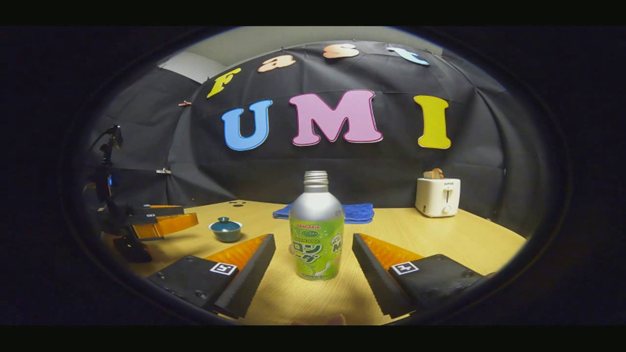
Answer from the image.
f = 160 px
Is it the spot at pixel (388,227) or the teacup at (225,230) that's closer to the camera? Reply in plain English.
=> It looks like the teacup at (225,230) is nearer.
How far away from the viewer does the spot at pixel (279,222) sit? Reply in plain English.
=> It's 49.5 centimeters away.
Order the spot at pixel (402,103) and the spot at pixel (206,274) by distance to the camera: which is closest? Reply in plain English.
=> The spot at pixel (206,274), it seems.
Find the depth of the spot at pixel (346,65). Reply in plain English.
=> Estimated at 48.5 centimeters.
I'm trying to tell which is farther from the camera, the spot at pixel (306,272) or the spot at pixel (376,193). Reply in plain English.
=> The spot at pixel (376,193) lies farther out.
